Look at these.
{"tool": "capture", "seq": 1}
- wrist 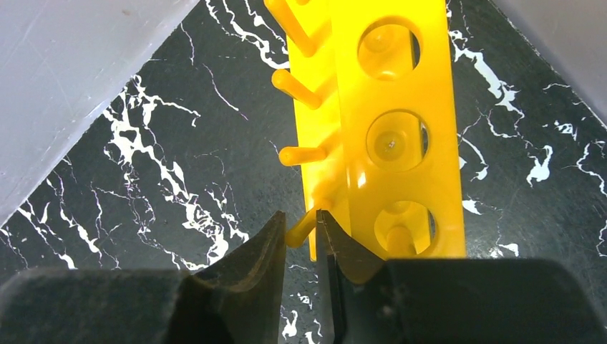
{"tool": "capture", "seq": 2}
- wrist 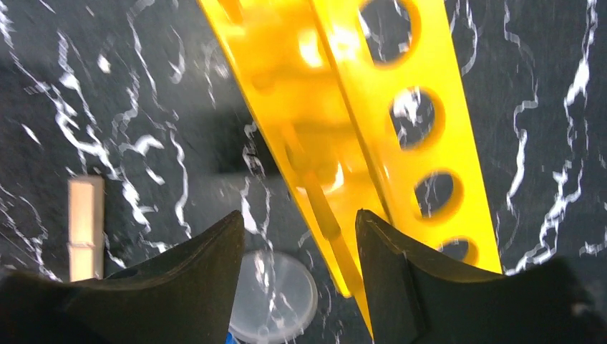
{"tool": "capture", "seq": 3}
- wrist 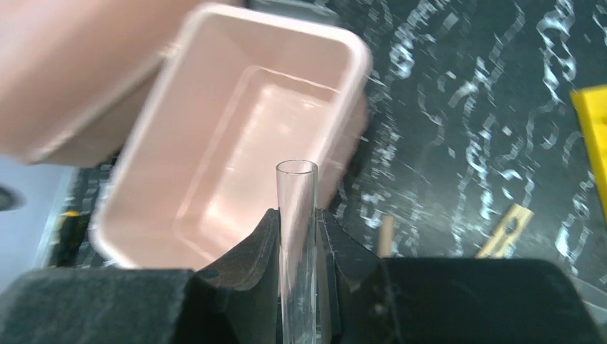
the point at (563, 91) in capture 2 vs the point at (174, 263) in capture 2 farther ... point at (563, 91) in capture 2
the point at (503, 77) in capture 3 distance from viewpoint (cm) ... 34.5
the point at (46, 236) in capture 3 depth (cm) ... 59.3
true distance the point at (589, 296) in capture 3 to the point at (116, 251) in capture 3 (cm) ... 45.5
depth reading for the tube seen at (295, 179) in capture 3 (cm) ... 13.3
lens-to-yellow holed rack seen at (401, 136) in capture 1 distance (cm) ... 12.4
